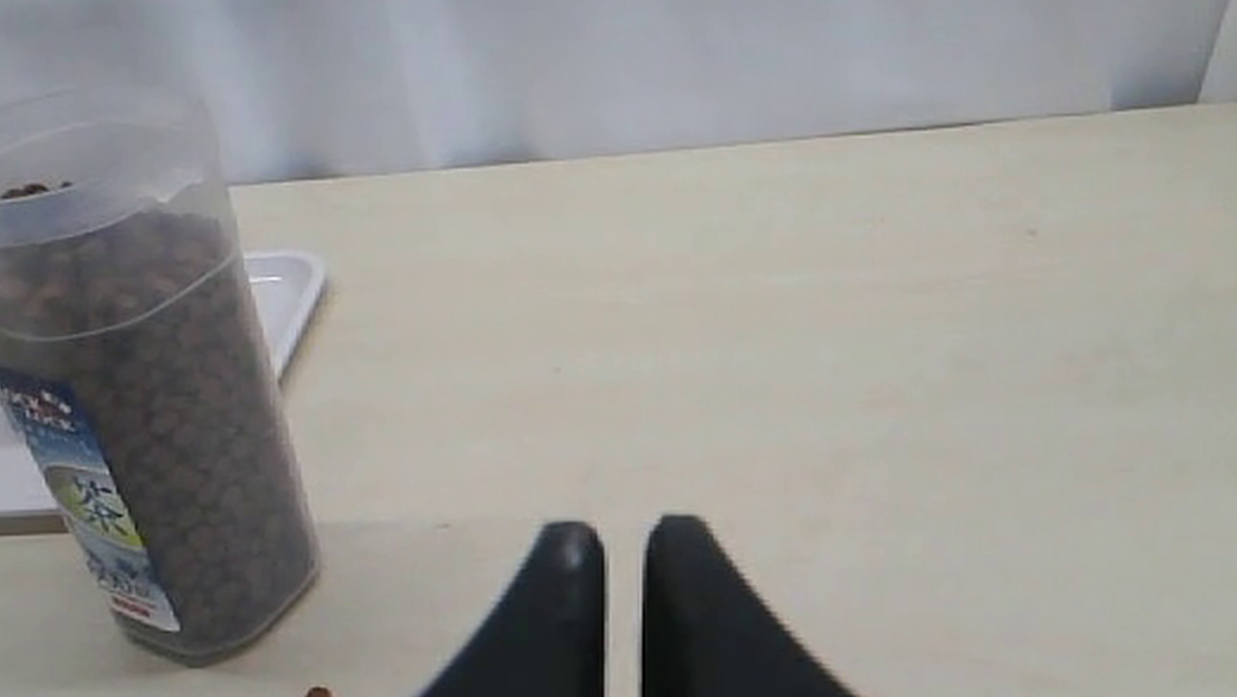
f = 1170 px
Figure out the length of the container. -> 7.1 inches
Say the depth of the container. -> 12.7 inches
